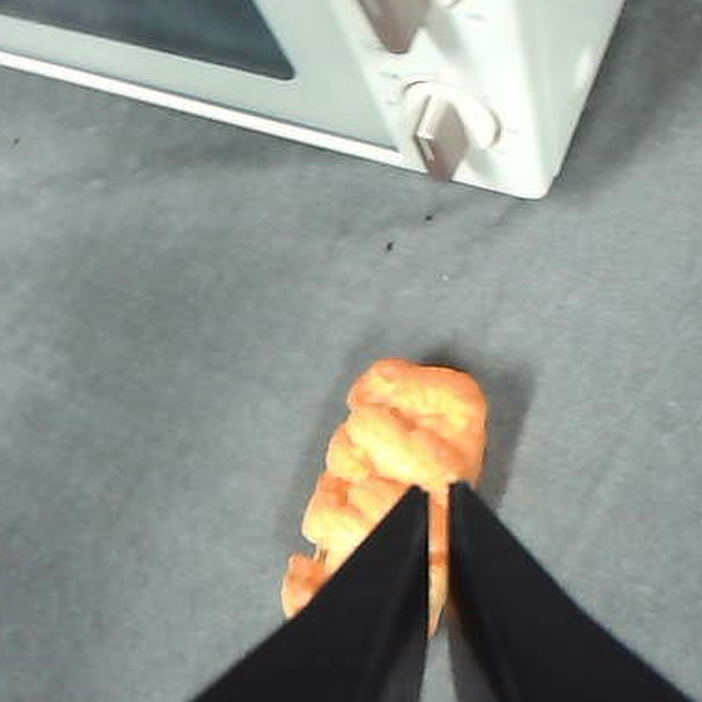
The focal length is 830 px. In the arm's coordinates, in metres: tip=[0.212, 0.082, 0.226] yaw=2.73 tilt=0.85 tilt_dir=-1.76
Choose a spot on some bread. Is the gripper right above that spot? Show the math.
Bread: pixel (392, 453)
Going straight down, the gripper lands at: (565, 633)
Error right in the picture ≈ -0.055 m
Error up in the picture ≈ 0.058 m
Picture right, in the arm's axes = (cos(yaw), sin(yaw)) = (cos(2.73), sin(2.73)) = (-0.916, 0.400)
Picture up, in the arm's axes = (-sin(yaw), cos(yaw)) = (-0.400, -0.916)
Move = error right × picture right + error up × picture up = -0.055 × (-0.916, 0.400) + 0.058 × (-0.400, -0.916) = (0.027, -0.075) m
New position = tip + move = (0.212, 0.082) + (0.027, -0.075) = (0.239, 0.007) m
Length of the move = √(0.027² + (-0.075)²) = 0.080 m
Lined up (within 0.02 m)? 0.080 ≥ 0.02, so no
